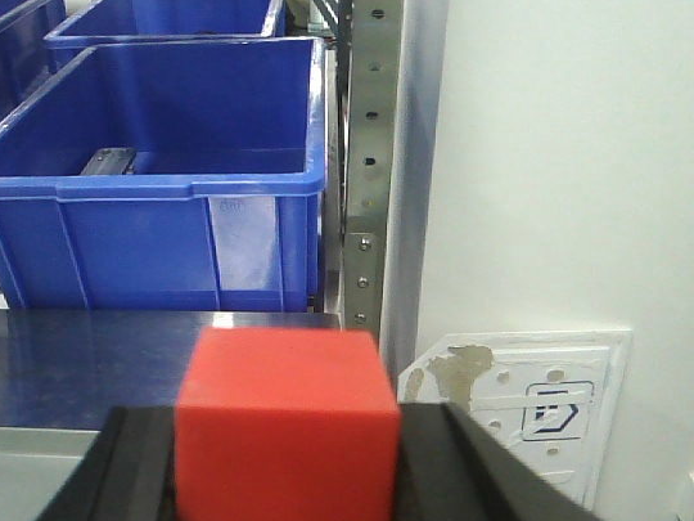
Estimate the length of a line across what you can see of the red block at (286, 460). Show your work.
Real size ~ 3.2 cm
Opposite edges: (176, 456), (394, 464)
Size in pixels = sqrt((394 - 176)**2 + (464 - 456)**2) = 218 px
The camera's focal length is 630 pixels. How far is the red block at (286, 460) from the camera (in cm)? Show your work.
Depth = focal length * real size / size in pixels = 630 * 3.2 / 218 = 9.2 cm
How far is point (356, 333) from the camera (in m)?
0.117
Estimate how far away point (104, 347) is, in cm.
56.9
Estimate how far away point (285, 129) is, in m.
0.974
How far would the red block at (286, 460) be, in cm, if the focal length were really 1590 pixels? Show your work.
Depth = focal length * real size / size in pixels = 1590 * 3.2 / 218 = 23.3 cm
